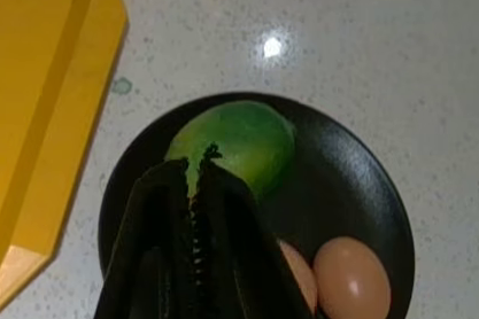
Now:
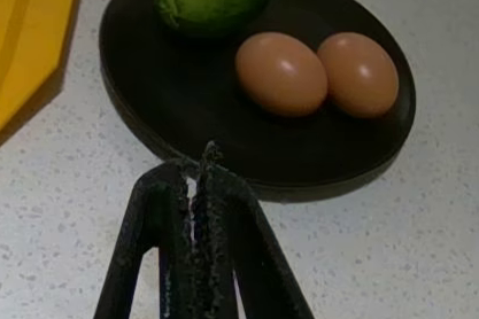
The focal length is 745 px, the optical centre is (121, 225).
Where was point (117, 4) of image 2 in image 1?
[131, 152]
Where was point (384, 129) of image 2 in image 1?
out of view
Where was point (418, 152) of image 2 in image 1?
out of view
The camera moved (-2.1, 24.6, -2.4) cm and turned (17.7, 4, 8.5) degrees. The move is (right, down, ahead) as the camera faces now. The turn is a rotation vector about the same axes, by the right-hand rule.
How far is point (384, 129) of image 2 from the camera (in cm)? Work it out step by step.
In image 1: out of view, so can't triangulate
Depth by eye ≈ 45.0 cm
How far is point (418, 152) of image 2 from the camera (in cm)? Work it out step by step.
In image 1: out of view, so can't triangulate
Depth by eye ≈ 46.9 cm
